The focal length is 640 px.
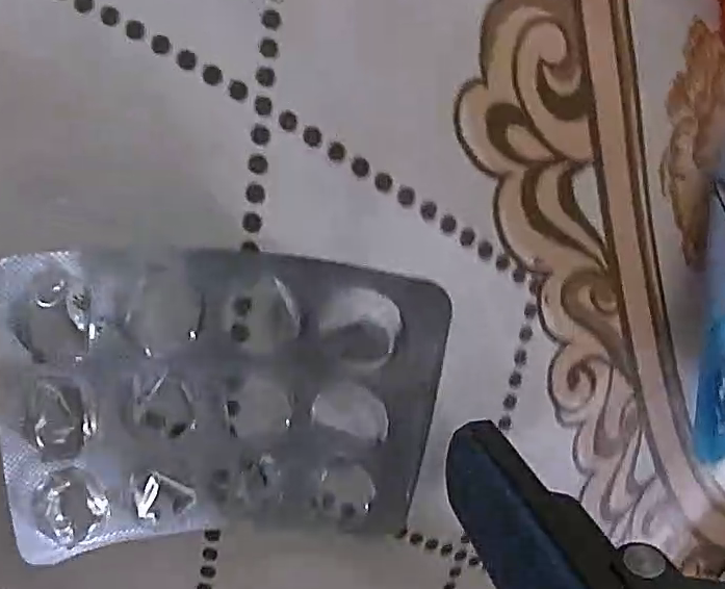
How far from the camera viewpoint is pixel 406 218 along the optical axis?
12.0 cm

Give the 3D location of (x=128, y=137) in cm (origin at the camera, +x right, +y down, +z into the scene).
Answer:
(-4.0, -2.7, 10.1)

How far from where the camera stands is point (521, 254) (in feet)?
0.429

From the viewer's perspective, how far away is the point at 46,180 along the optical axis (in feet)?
0.324

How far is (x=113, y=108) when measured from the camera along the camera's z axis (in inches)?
3.90

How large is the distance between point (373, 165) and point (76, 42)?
0.058m

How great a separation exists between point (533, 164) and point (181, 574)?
114mm

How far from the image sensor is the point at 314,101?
0.358 ft

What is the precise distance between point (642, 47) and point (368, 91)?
6.9 cm

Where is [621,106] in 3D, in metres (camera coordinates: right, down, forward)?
(0.060, -0.039, 0.130)

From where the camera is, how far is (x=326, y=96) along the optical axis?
109mm

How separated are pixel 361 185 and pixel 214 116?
30 millimetres

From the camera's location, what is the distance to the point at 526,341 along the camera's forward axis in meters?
0.137

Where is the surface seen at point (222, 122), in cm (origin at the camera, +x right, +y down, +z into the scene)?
(-2.4, -3.0, 10.5)

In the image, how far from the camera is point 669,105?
0.439ft

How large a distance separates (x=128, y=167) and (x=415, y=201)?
5.4cm

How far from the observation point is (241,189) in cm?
11.0
